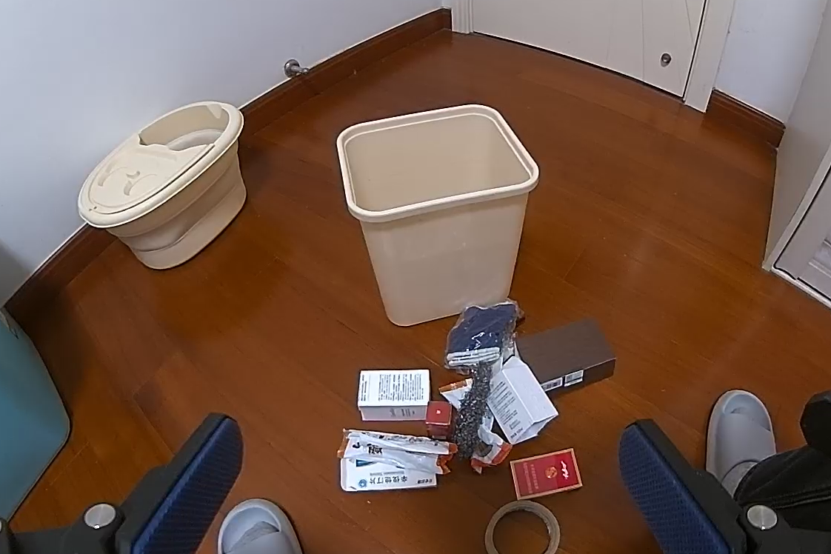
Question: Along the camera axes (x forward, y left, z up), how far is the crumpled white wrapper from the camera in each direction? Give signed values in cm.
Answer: (56.1, 4.3, -22.4)

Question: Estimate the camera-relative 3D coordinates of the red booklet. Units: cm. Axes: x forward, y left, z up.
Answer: (53.6, -15.5, -23.6)

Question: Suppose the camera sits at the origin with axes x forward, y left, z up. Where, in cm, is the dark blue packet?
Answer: (62.2, -7.9, -6.4)

